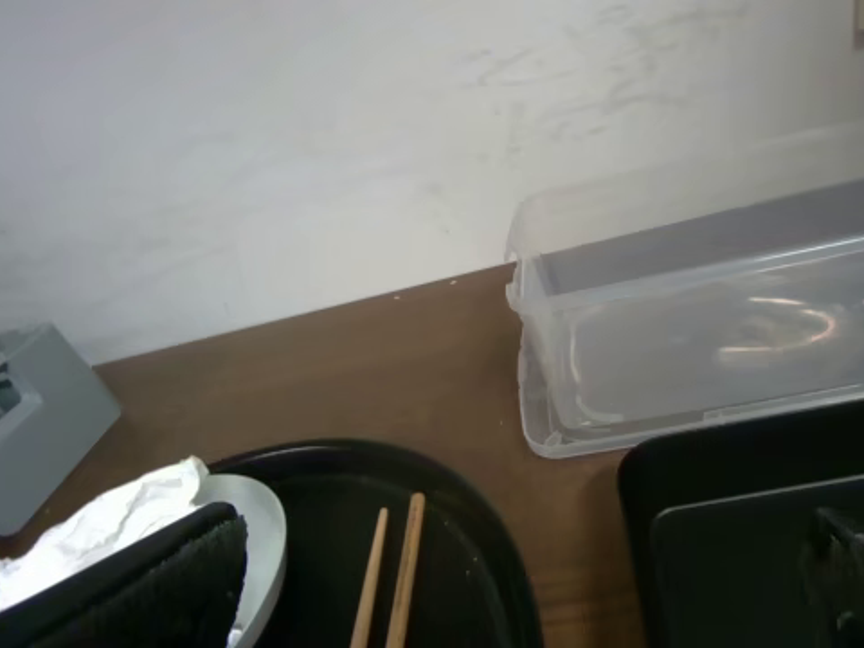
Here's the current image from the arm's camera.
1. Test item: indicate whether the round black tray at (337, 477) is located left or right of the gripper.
Left
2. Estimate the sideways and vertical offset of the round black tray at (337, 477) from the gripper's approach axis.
Left 0.120 meters and down 0.180 meters
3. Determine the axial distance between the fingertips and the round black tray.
Approx. 0.231 meters
